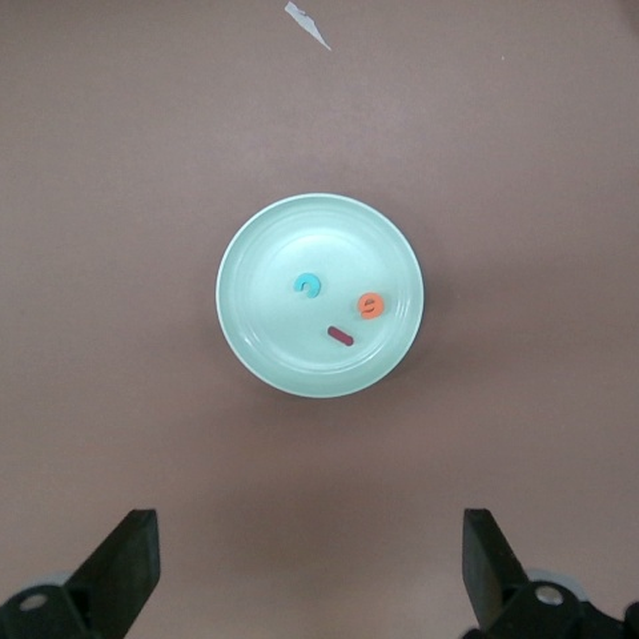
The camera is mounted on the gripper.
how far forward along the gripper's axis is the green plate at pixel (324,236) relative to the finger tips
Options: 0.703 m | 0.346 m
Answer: 0.346 m
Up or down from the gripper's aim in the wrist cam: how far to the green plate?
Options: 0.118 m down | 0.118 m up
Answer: 0.118 m up
